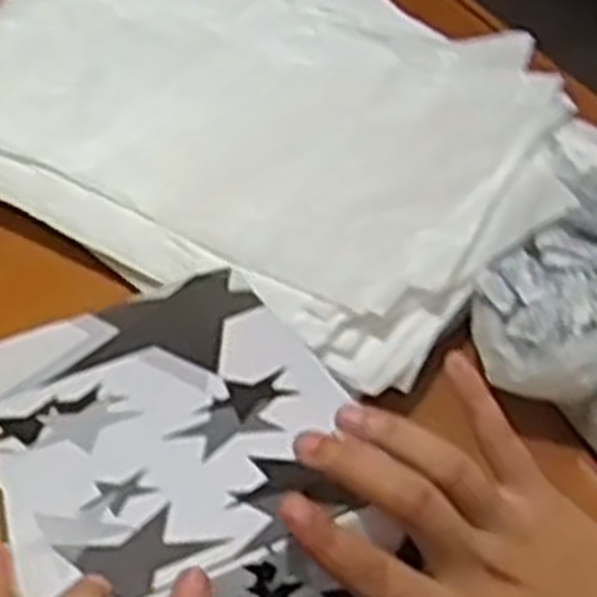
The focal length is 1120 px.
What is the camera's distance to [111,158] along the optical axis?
77.3 cm

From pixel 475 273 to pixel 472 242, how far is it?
2.1 cm

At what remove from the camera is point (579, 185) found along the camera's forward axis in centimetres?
69.6

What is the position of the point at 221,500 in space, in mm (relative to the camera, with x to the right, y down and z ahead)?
(-28, 74, 416)

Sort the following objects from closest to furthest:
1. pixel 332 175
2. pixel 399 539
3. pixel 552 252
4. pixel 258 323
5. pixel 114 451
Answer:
pixel 399 539
pixel 114 451
pixel 258 323
pixel 552 252
pixel 332 175

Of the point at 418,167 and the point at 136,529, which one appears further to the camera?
the point at 418,167

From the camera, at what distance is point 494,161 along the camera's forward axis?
2.395 ft

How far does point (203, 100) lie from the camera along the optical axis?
81.2 cm

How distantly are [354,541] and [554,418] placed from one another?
30.7cm

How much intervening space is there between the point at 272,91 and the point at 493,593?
1.662 ft

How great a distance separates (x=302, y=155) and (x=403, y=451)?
412 mm

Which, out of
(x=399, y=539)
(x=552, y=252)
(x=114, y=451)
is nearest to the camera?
(x=399, y=539)

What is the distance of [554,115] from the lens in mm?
753

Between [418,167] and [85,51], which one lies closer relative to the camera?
[418,167]

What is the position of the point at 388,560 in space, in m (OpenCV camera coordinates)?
(0.031, 0.088, 0.383)

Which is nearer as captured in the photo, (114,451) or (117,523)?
(117,523)

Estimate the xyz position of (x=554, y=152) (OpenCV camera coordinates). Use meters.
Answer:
(0.170, -0.097, 0.736)

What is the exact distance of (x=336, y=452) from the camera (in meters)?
0.385

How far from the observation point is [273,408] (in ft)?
1.558

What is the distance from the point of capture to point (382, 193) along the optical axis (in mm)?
733

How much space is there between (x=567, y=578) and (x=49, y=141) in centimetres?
51.7

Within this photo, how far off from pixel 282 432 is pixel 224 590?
87mm

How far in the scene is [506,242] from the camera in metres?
0.699
